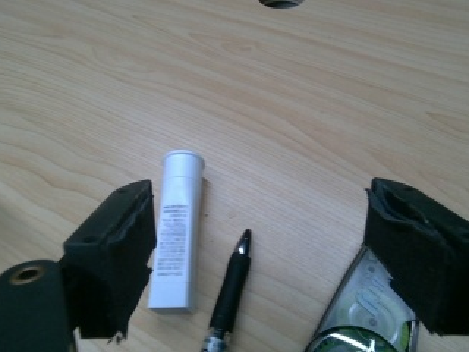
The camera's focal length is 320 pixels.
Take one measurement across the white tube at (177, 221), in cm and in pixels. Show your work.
True span ~ 8.9 cm
Opposite edges: (171, 311), (182, 150)
Span in the image = sqrt((182 - 171)**2 + (311 - 150)**2) = 161 px
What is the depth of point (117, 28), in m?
0.320
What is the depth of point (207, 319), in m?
0.162
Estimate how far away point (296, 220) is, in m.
0.190
